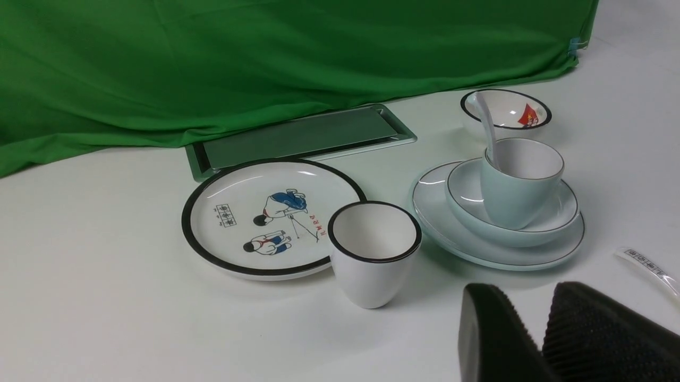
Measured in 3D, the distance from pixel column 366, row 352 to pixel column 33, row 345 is 26.4 cm.
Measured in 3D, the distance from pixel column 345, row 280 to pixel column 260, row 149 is 28.0 cm.
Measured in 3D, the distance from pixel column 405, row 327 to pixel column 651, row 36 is 96.4 cm.
